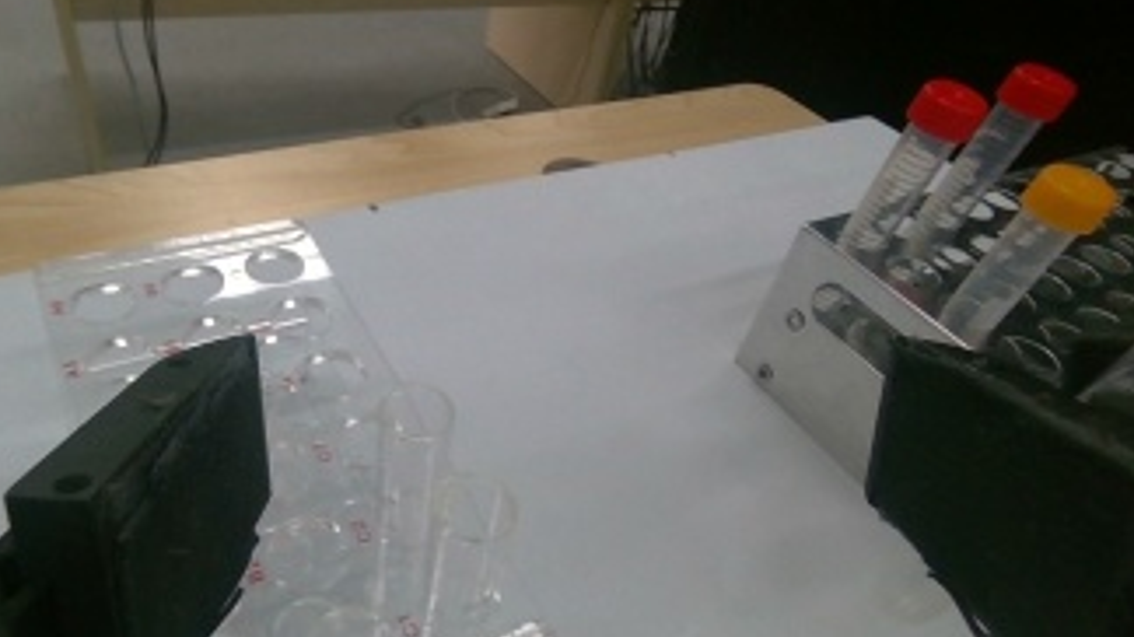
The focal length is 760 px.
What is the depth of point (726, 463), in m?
0.294
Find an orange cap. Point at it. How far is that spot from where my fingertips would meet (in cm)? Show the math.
Where the fingertips would meet: pixel (556, 377), depth ≈ 11.2 cm
Orange cap: pixel (1069, 197), depth ≈ 21.7 cm
Ahead = object depth − fingertip depth = 21.7 − 11.2 = 10.5 cm
Right of the fingertips ≈ 15.7 cm
Down from the fingertips ≈ -5.0 cm
Total distance = √(ahead² + right² + down²) = √(10.5² + 15.7² + (-5.0)²) = 19.5 cm
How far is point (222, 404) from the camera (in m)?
0.082
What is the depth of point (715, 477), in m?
0.288
